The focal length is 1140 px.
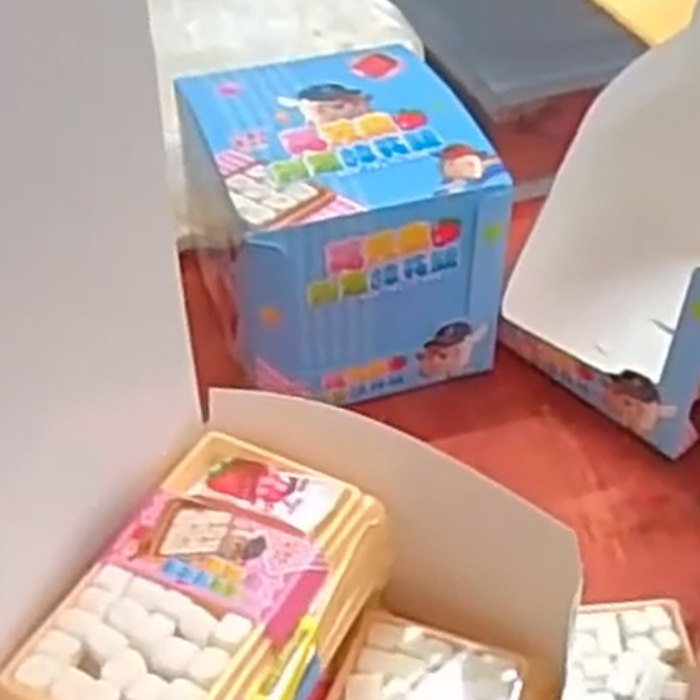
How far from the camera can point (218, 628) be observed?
383mm

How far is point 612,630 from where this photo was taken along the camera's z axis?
53.1cm

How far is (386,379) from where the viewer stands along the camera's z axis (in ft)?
2.127

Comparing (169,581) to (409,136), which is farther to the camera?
(409,136)

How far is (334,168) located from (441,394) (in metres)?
0.150

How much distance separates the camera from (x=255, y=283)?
1.901ft

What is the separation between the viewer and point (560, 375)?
25.60 inches

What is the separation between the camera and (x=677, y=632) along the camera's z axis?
0.531 m

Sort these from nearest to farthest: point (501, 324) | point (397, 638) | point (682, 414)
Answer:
point (397, 638) < point (682, 414) < point (501, 324)

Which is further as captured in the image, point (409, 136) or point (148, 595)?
point (409, 136)

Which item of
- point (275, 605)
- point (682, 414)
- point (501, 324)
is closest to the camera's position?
point (275, 605)

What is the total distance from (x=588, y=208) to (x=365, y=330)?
0.185 m

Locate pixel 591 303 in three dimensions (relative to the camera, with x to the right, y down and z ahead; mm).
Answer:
(154, -29, 722)

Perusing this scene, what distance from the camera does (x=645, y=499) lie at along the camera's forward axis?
0.603 m

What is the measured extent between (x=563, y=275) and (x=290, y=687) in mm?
400

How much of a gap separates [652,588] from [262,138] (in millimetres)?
306

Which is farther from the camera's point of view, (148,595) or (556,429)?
(556,429)

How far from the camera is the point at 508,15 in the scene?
0.912 metres

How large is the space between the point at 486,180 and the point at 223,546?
0.875ft

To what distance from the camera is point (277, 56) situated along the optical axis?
0.736 m

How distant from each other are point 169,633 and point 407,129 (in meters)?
0.328

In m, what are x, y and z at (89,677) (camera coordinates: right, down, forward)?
(-0.084, 0.106, 0.374)

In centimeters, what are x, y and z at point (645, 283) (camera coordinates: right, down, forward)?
(18.8, -4.2, 72.1)
